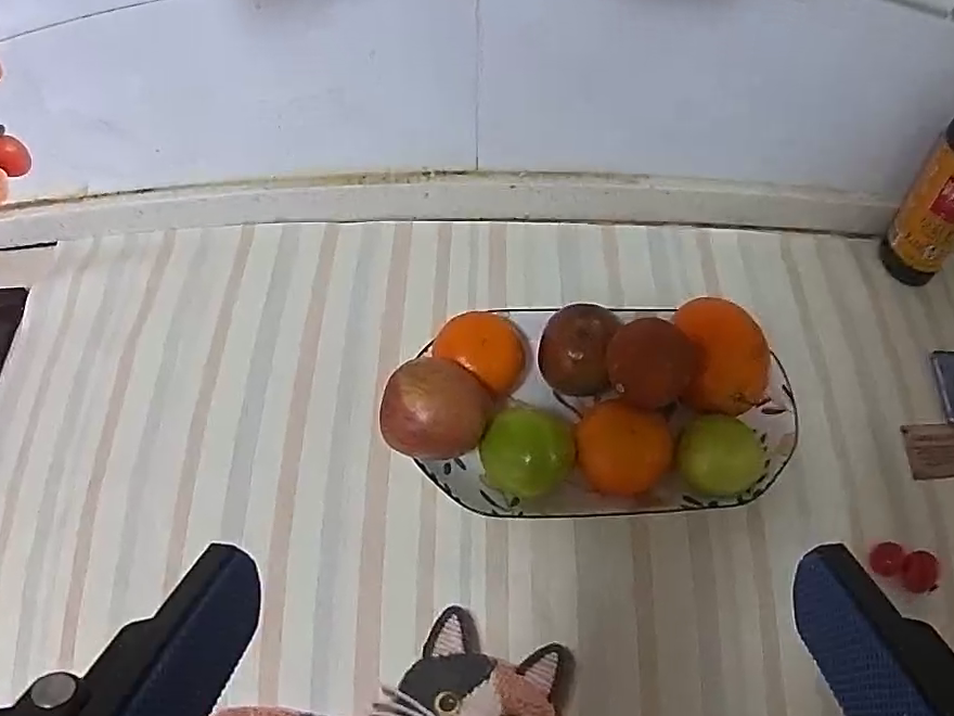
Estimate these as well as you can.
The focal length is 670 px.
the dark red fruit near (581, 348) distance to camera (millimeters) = 432
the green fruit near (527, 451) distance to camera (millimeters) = 398
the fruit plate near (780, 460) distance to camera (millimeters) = 433
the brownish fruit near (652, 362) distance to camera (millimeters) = 392
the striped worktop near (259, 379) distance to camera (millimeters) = 478
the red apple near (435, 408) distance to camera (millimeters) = 378
